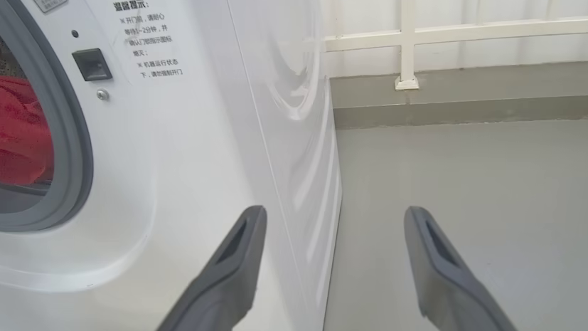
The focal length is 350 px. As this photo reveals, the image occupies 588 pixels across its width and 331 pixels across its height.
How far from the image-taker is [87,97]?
0.27 metres

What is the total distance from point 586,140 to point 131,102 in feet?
3.20

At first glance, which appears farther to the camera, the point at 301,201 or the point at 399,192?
the point at 399,192

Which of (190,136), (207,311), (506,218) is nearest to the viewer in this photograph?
(207,311)

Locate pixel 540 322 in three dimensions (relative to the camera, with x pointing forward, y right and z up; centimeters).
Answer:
(46.6, 35.1, -22.5)

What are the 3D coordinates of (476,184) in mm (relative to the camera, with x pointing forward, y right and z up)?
(728, 394, -41)

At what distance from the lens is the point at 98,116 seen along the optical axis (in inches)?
10.78

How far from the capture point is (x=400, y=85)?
0.98 m

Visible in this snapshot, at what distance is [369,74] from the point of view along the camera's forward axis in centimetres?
105.3

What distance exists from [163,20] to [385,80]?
0.93 metres

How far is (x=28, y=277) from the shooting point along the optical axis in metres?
0.42

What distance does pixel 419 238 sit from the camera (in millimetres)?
82

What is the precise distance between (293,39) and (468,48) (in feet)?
2.80

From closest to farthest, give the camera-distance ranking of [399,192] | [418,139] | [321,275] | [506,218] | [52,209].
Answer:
[52,209] → [321,275] → [506,218] → [399,192] → [418,139]

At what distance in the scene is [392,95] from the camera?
3.199 feet

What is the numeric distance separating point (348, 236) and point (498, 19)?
74.6cm

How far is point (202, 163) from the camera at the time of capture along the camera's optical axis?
0.26 metres

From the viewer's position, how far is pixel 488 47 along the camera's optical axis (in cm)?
100.5

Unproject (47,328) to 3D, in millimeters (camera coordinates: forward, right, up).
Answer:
(477, -323, -214)

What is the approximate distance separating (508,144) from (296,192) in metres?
0.68

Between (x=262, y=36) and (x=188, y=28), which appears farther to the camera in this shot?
(x=262, y=36)

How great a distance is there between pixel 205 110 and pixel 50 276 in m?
0.33

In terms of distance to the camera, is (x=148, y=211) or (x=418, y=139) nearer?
(x=148, y=211)
